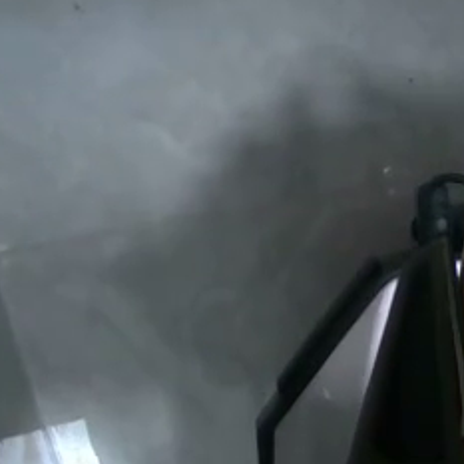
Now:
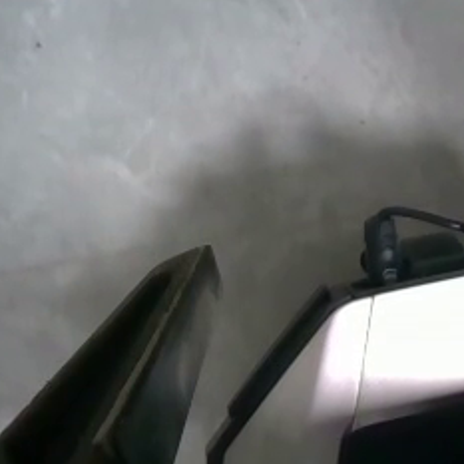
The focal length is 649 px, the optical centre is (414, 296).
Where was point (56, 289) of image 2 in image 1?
[104, 260]
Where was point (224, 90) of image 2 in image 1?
[266, 50]
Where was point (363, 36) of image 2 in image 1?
out of view
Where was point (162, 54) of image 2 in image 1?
[202, 14]
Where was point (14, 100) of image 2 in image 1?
[56, 66]
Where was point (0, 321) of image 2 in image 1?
[51, 292]
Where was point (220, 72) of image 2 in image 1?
[262, 31]
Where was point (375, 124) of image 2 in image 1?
[424, 83]
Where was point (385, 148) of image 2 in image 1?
[435, 108]
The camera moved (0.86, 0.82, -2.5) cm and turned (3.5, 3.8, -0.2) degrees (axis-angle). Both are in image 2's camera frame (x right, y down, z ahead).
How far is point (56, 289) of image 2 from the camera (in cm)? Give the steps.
In image 1: (104, 260)
Lens distortion: small
Corrected for the turn = (104, 260) rotated by (-3.5, -3.8, 0.2) degrees = (50, 298)
Disparity in y = 298 - 289 = 9 px, too small to triangulate
Depth by eye ≈ 63.3 cm
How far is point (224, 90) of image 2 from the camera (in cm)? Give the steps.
In image 1: (266, 50)
Lens distortion: small
Corrected for the turn = (266, 50) rotated by (-3.5, -3.8, 0.2) degrees = (224, 90)
Disparity in x = 224 - 224 = 0 px, too small to triangulate
Depth by eye ≈ 63.4 cm
